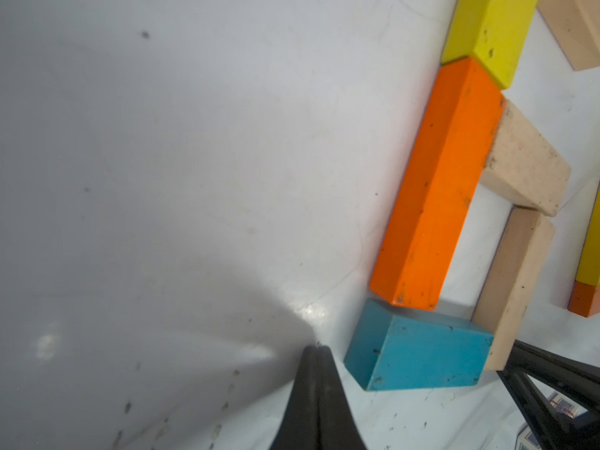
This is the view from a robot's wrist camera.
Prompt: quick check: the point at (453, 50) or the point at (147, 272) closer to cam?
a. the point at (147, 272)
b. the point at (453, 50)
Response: a

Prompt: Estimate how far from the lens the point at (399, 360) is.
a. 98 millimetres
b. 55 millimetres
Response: a

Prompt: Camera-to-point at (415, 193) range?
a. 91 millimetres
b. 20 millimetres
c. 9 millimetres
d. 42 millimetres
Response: a

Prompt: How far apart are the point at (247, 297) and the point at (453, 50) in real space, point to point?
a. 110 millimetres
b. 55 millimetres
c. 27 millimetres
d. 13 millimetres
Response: a

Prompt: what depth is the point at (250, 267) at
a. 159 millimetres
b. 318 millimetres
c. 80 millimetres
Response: c

